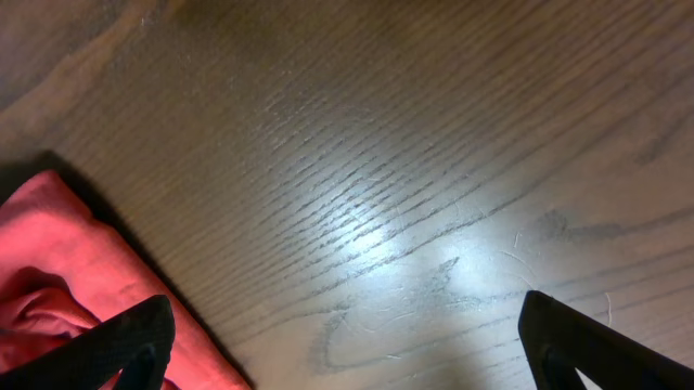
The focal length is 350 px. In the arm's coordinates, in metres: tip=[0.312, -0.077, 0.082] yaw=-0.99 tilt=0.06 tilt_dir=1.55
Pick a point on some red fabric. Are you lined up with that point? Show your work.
Red fabric: at (71, 264)
Spot straight below the gripper: (353, 190)
Gap right in the image ≈ -0.169 m
Gap up in the image ≈ -0.053 m
Image right, in the arm's axes = (cos(yaw), sin(yaw)) = (cos(-0.99), sin(-0.99)) = (0.549, -0.836)
Image up, in the arm's axes = (-sin(yaw), cos(yaw)) = (0.836, 0.549)
Move = gap right × image right + gap up × image up = -0.169 × (0.549, -0.836) + (-0.053) × (0.836, 0.549) = (-0.137, 0.112) m
Target = tip + move = (0.312, -0.077) + (-0.137, 0.112) = (0.175, 0.035) m
Length of the move = √((-0.137)² + 0.112²) = 0.177 m
Lined up (within 0.02 m)? 0.177 ≥ 0.02, so no
